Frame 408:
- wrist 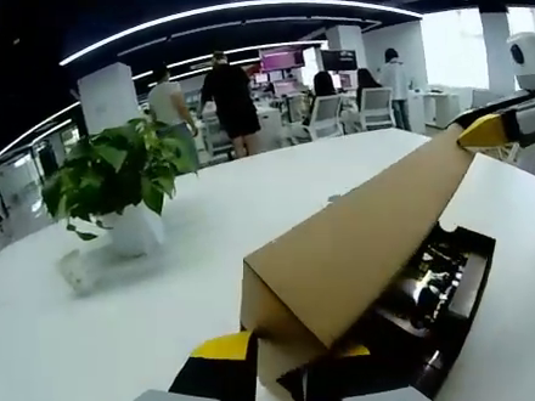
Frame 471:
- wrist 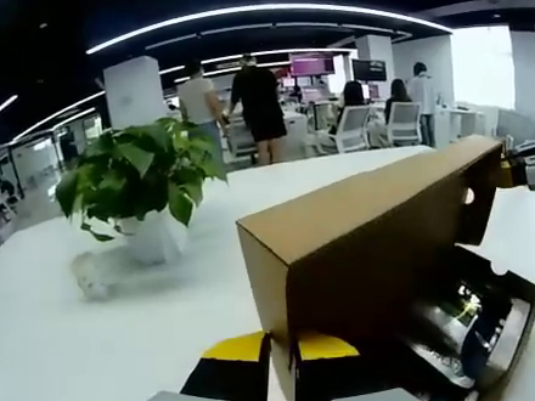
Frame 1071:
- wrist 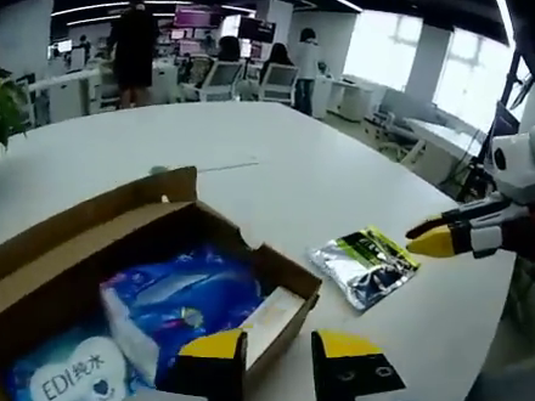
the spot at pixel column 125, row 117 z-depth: 767 mm
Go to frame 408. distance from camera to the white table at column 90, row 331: 337 mm
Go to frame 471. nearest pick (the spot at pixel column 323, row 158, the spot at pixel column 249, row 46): the spot at pixel column 323, row 158
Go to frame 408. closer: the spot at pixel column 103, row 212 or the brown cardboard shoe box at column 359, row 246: the brown cardboard shoe box at column 359, row 246
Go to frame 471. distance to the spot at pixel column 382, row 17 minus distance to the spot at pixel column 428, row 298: 3981 mm
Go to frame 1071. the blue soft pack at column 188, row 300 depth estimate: 183 mm
